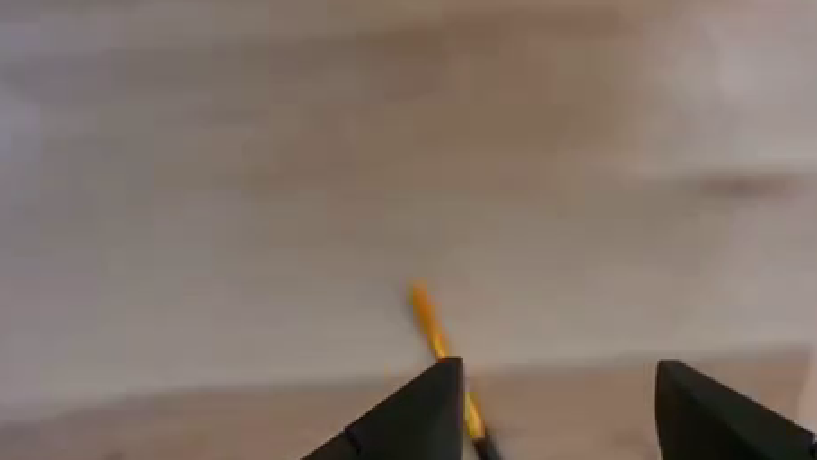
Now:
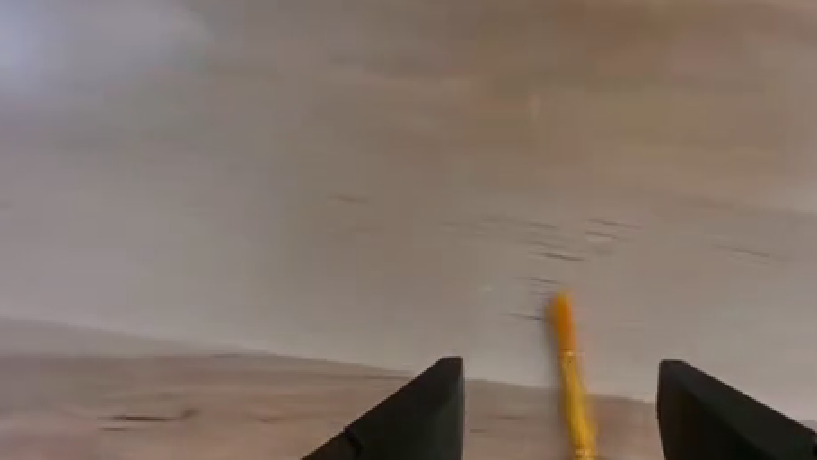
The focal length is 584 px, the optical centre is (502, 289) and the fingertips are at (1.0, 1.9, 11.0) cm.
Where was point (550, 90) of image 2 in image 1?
[354, 108]
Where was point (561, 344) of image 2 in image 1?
[428, 330]
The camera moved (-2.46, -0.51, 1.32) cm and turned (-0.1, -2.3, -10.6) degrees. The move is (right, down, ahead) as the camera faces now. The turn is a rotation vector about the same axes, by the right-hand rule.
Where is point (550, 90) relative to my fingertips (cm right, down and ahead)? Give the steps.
In image 1: (354, 108)
Lens distortion: small
Without the rotation = (354, 108) rotated by (0.1, 2.3, 10.6) degrees = (414, 87)
Disparity in x = 414 - 550 = -136 px
Pixels from centre = 414 - 502 = -88 px
Depth = (focal length * move right - pixels from centre * move ahead) / disparity = (584 * (-2.46) - (-88) * 1.32) / (-136) = (-1436.64 - (-116.16)) / (-136) = -1320.48 / (-136) = 9.7 cm
Right of the camera = (x - centre x) * depth / focal length = (550 - 502) * 9.7 / 584 = 0.8 cm
Down from the camera = (y - centre y) * depth / focal length = (90 - 289) * 9.7 / 584 = -3.3 cm
From the fingertips = (right, down, depth) - fingertips = (0.8, -3.3, 9.7) - (1.0, 1.9, 11.0) = (-0.2, -5.2, -1.3) cm
Between the fingers? no
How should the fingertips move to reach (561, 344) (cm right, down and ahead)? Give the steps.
In image 1: (428, 330)
Lens distortion: small
Without the rotation = (428, 330) rotated by (0.1, 2.3, 10.6) degrees = (445, 317)
Disparity in x = 445 - 561 = -116 px
Pixels from centre = 445 - 502 = -57 px
Depth = (focal length * move right - pixels from centre * move ahead) / disparity = (584 * (-2.46) - (-57) * 1.32) / (-116) = (-1436.64 - (-75.24)) / (-116) = -1361.4 / (-116) = 11.7 cm
Right of the camera = (x - centre x) * depth / focal length = (561 - 502) * 11.7 / 584 = 1.2 cm
Down from the camera = (y - centre y) * depth / focal length = (344 - 289) * 11.7 / 584 = 1.1 cm
From the fingertips = (right, down, depth) - fingertips = (1.2, 1.1, 11.7) - (1.0, 1.9, 11.0) = (0.2, -0.8, 0.7) cm
Between the fingers? maybe
